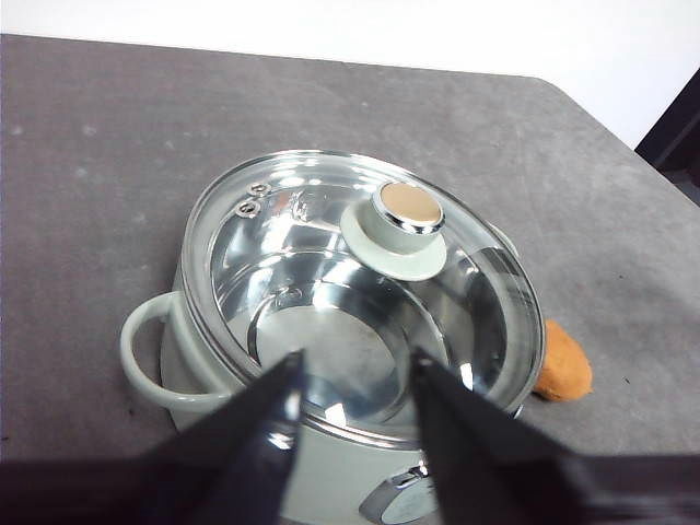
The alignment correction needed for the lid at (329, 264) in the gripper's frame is 2.4 cm left and 7.7 cm down.
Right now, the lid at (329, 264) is 29.2 cm from the gripper tips.
